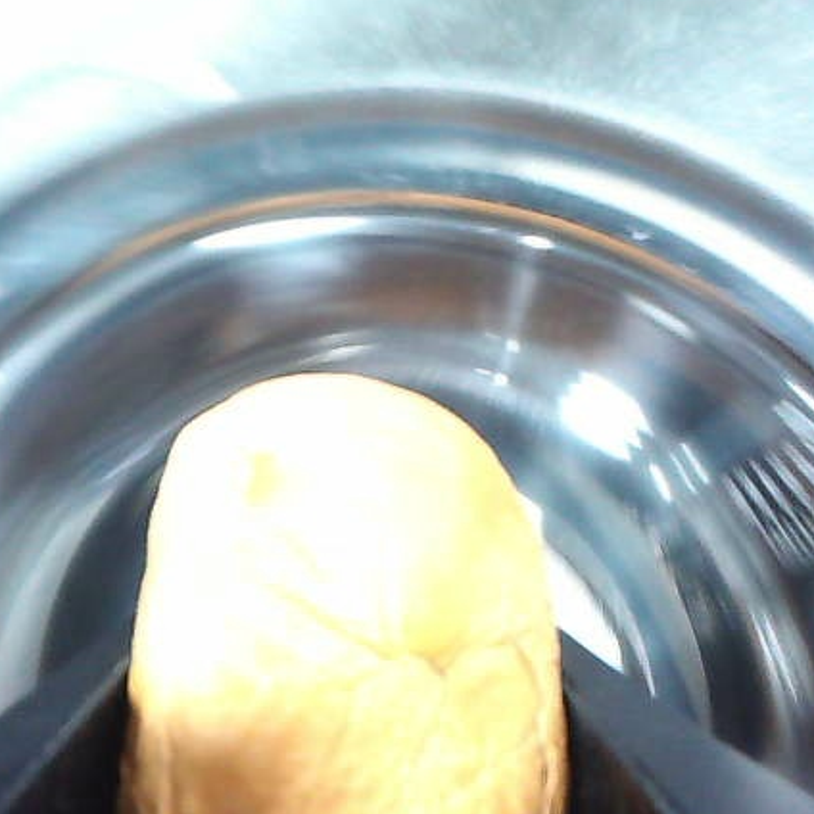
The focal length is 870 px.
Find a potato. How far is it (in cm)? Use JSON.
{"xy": [348, 726], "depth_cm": 7.8}
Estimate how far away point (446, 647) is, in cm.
8.2
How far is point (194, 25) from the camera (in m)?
0.317
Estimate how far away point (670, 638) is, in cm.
19.9
